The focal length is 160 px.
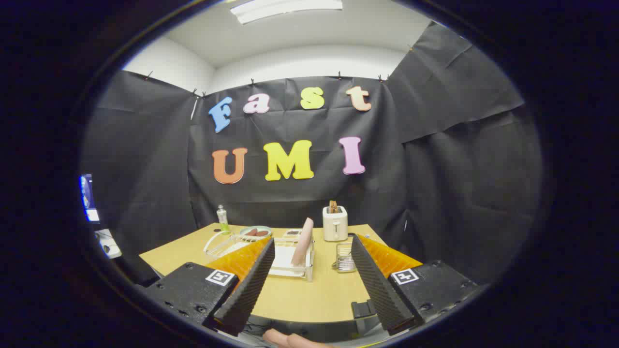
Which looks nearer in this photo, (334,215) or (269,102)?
(334,215)

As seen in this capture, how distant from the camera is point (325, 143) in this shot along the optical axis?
110.4 centimetres

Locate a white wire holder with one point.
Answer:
[217, 241]

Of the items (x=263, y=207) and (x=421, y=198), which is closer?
(x=421, y=198)

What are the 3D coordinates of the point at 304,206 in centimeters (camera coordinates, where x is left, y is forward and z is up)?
(6.5, 106.3, -22.7)

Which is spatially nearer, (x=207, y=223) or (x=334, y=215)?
(x=334, y=215)

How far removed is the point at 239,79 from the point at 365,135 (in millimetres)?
1358

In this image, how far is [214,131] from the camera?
1046mm

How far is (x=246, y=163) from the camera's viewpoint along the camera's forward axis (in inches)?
41.64

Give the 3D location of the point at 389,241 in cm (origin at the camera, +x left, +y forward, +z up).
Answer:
(-60.3, 103.9, -58.1)

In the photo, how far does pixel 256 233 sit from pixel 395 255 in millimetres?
846

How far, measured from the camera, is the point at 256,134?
1074 millimetres

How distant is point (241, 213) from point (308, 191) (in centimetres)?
53.1

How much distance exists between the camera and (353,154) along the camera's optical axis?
1.092 meters

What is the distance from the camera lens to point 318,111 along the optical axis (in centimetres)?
111.2

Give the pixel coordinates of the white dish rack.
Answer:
[287, 265]

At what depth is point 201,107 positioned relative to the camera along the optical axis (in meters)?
1.035

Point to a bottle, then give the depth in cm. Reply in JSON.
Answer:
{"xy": [222, 218], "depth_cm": 77.4}

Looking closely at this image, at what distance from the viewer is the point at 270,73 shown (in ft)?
3.659

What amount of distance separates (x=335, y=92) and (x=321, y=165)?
29.52 inches
